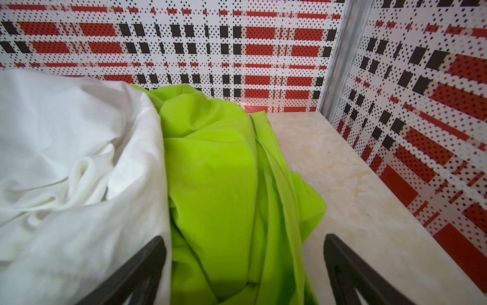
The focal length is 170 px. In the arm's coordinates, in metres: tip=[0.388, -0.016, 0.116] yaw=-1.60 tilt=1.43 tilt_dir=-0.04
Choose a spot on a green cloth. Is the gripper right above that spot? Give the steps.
Green cloth: at (210, 171)
Spot straight below the gripper: below the image
Gap right in the image ≈ -0.024 m
Gap up in the image ≈ 0.048 m
Image right, in the arm's axes = (cos(yaw), sin(yaw)) = (cos(-1.60), sin(-1.60)) = (-0.029, -1.000)
Image up, in the arm's axes = (-sin(yaw), cos(yaw)) = (1.000, -0.029)
Move = gap right × image right + gap up × image up = -0.024 × (-0.029, -1.000) + 0.048 × (1.000, -0.029) = (0.049, 0.023) m
Goal = tip + move = (0.388, -0.016) + (0.049, 0.023) = (0.437, 0.007) m
Distance to move = √(0.049² + 0.023²) = 0.054 m
Lined up (within 0.02 m)? 0.054 ≥ 0.02, so no
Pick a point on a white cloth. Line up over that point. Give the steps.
White cloth: at (66, 158)
Spot straight below the gripper: below the image
Gap right in the image ≈ -0.127 m
Gap up in the image ≈ 0.049 m
Image right, in the arm's axes = (cos(yaw), sin(yaw)) = (cos(-1.60), sin(-1.60)) = (-0.029, -1.000)
Image up, in the arm's axes = (-sin(yaw), cos(yaw)) = (1.000, -0.029)
Move = gap right × image right + gap up × image up = -0.127 × (-0.029, -1.000) + 0.049 × (1.000, -0.029) = (0.053, 0.126) m
Goal = tip + move = (0.388, -0.016) + (0.053, 0.126) = (0.441, 0.110) m
Distance to move = √(0.053² + 0.126²) = 0.137 m
Lined up before the move (within 0.02 m)? 0.137 ≥ 0.02, so no
